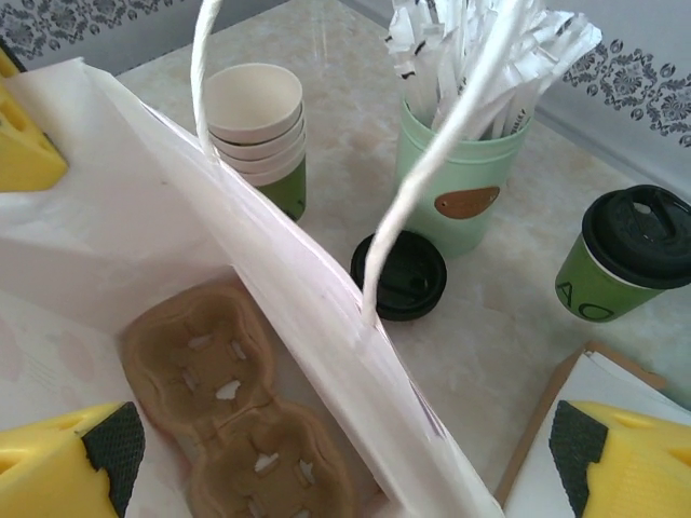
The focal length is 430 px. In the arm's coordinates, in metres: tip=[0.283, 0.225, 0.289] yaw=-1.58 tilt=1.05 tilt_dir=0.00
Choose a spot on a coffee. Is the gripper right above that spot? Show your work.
Coffee: at (626, 260)
Spot straight below the gripper: (354, 514)
Gap right in the image ~ 0.202 m
Gap up in the image ~ 0.150 m
Image right, in the arm's axes = (cos(yaw), sin(yaw)) = (cos(-1.58), sin(-1.58)) = (-0.009, -1.000)
Image up, in the arm's axes = (-sin(yaw), cos(yaw)) = (1.000, -0.009)
Move = gap right * image right + gap up * image up = 0.202 * (-0.009, -1.000) + 0.150 * (1.000, -0.009) = (0.148, -0.203) m
Goal = tip + move = (0.283, 0.225) + (0.148, -0.203) = (0.431, 0.022) m
Length of the move = sqrt(0.148**2 + (-0.203)**2) = 0.251 m
Lined up (within 0.02 m)? 0.251 >= 0.02, so no
